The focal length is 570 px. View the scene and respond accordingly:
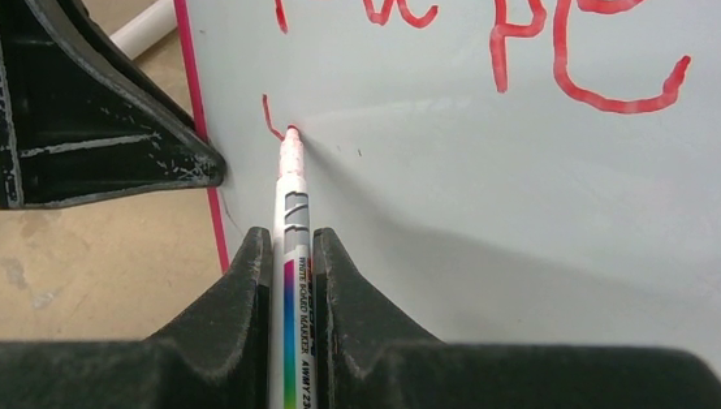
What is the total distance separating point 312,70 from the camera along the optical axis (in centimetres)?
18.1

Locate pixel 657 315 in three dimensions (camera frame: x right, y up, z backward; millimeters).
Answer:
(71, -27, -145)

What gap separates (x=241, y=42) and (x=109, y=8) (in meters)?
0.38

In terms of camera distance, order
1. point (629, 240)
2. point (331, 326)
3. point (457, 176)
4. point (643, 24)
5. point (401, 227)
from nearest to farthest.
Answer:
point (331, 326) → point (643, 24) → point (629, 240) → point (457, 176) → point (401, 227)

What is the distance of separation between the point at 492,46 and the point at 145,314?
292 mm

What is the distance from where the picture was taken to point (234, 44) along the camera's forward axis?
0.20 meters

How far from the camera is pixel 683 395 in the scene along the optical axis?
0.04 meters

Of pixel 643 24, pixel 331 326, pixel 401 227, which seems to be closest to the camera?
pixel 331 326

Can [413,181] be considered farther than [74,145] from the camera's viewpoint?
No

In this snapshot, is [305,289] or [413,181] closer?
[305,289]

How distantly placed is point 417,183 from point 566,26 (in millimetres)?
66

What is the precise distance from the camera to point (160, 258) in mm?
366

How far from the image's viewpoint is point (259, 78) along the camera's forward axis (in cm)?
20.0

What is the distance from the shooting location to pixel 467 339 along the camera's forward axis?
0.19 meters

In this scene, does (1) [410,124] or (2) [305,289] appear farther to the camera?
(1) [410,124]

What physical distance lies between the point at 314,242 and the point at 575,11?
0.08 m

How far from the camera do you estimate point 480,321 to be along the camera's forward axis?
0.614 ft

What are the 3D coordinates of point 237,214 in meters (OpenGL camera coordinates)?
(-0.056, -0.004, -0.250)

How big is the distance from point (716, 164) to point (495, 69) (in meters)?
0.05

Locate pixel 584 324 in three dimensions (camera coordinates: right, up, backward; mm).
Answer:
(60, -32, -160)

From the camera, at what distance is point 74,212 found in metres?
0.40

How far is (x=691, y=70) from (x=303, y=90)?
0.365 feet

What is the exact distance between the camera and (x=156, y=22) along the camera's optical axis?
1.441ft
